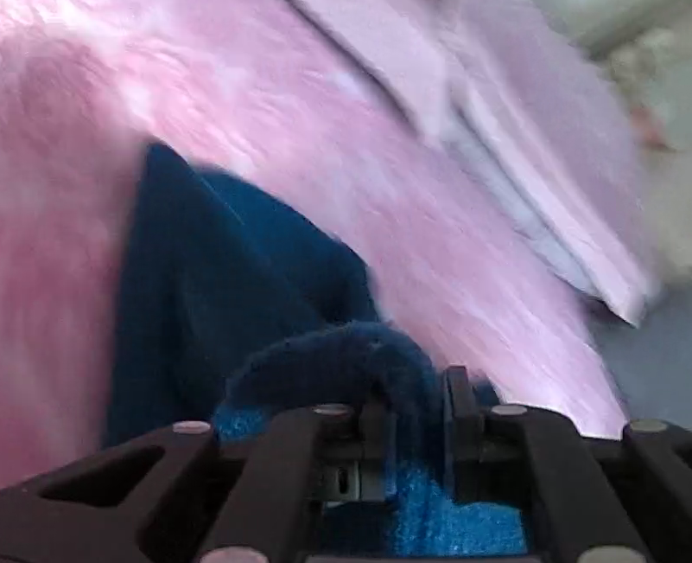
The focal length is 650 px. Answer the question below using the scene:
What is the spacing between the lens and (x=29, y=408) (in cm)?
22.7

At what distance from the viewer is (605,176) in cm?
100.6

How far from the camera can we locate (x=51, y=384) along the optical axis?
0.794 ft

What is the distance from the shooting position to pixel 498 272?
2.821 feet

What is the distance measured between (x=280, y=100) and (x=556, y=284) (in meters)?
0.730

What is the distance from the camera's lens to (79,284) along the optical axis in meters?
0.282

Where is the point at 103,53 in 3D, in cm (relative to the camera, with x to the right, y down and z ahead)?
(-15.6, -14.0, 37.4)

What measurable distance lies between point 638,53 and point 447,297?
1.815 meters

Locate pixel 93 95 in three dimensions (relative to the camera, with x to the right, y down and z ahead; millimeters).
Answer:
(-150, -105, 352)

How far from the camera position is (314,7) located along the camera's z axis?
64.1 cm

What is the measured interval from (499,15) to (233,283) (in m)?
0.665

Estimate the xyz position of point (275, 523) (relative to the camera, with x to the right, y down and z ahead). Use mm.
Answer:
(-9, 29, 74)

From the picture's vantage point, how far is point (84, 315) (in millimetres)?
275

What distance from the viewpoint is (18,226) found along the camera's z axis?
26.7 cm

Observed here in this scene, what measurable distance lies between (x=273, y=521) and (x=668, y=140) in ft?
7.059

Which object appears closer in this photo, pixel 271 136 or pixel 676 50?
pixel 271 136

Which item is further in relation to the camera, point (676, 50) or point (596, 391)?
point (676, 50)

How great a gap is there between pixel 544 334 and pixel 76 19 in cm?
76.1

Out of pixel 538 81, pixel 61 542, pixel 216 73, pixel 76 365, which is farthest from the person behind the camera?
pixel 538 81

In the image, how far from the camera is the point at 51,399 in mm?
238

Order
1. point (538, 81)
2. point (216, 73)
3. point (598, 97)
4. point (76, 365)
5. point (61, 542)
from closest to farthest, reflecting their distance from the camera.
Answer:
point (61, 542) < point (76, 365) < point (216, 73) < point (538, 81) < point (598, 97)

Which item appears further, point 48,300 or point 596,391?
point 596,391

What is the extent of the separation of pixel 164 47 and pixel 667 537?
45.2 cm
